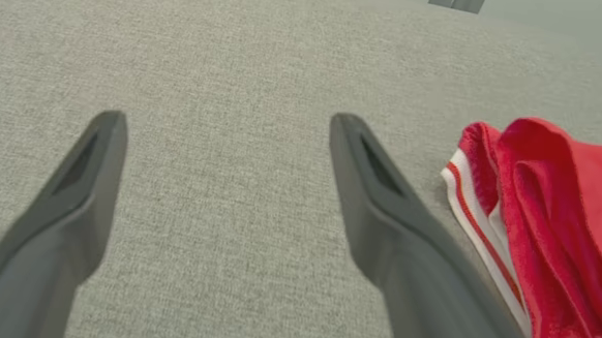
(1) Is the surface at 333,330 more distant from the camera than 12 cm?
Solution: Yes
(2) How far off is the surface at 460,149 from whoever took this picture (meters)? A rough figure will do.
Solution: That's 0.25 m.
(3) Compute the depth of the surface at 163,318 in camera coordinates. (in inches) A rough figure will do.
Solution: It's 7 in away.
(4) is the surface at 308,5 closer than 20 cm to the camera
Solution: No
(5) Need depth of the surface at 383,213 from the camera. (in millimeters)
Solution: Estimated at 84 mm.
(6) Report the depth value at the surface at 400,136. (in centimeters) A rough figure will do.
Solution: 28 cm, roughly.
